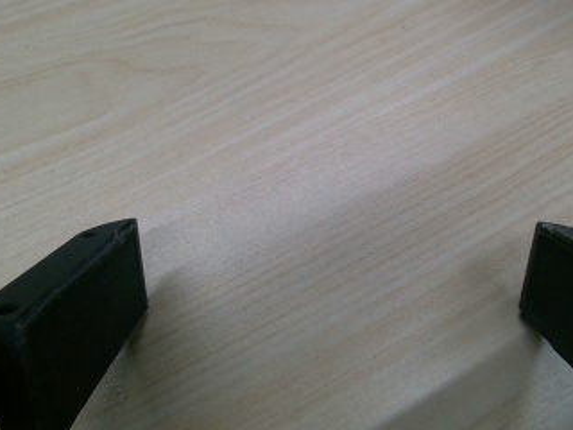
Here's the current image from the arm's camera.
What's the z-distance of the point at x=92, y=83 from the camera?
133 millimetres
depth from camera for the point at x=323, y=194
111 millimetres
Taking depth into account, what's the distance between the point at x=323, y=194 and the point at x=394, y=214?
21 millimetres
